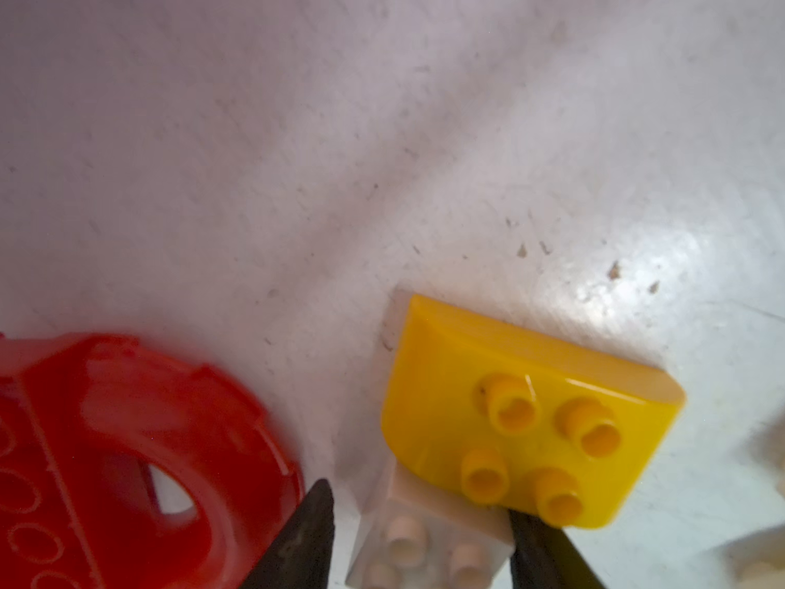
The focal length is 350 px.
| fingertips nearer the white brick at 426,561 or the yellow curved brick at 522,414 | white brick |
